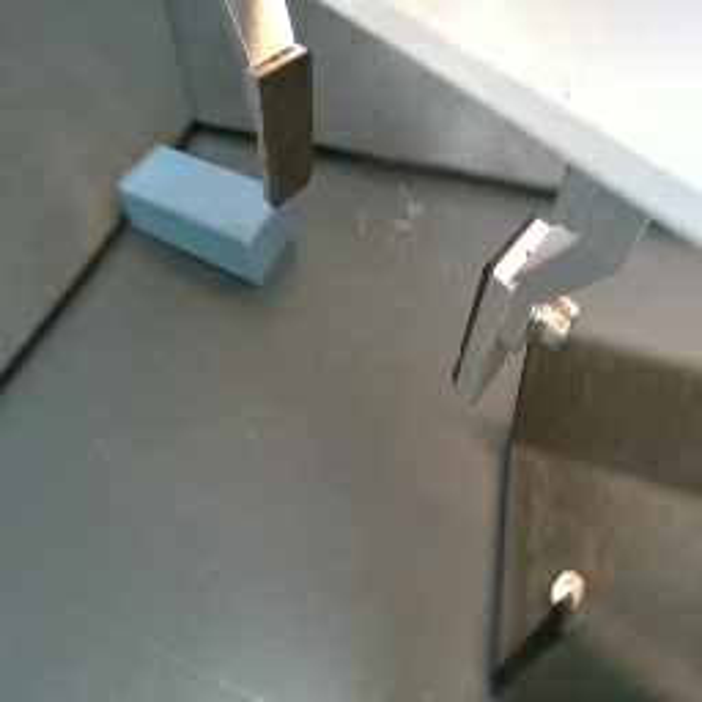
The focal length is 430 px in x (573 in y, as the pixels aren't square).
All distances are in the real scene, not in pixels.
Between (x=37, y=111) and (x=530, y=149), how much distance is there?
303 mm

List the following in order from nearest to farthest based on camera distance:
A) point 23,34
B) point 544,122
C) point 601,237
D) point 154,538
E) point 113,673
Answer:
point 544,122
point 601,237
point 113,673
point 154,538
point 23,34

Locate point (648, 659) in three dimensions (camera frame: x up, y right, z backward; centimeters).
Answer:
(-5.3, 7.1, -9.9)

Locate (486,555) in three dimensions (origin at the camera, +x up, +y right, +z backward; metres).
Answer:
(-0.062, 0.059, -0.174)

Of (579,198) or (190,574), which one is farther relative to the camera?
(190,574)

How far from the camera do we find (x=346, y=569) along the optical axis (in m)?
0.17

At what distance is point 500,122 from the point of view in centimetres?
27.7

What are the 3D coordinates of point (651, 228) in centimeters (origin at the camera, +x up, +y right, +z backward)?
(5.9, 19.3, -26.6)

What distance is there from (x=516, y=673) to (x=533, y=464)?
0.07 m

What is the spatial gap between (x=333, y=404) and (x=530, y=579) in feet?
0.33

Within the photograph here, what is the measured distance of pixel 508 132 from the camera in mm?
276

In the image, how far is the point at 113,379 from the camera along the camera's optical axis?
0.22 m

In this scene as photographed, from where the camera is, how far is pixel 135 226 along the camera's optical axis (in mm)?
280

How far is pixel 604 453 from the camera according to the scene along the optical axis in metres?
0.18

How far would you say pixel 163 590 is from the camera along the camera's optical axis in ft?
0.56

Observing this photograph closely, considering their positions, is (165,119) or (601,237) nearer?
(601,237)

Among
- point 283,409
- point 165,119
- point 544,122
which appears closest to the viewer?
point 544,122

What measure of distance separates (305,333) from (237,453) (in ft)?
0.20

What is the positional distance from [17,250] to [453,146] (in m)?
0.27

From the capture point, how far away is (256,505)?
188 millimetres

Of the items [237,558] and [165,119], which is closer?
[237,558]

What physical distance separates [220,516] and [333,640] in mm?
62

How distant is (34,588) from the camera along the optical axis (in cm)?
17.4
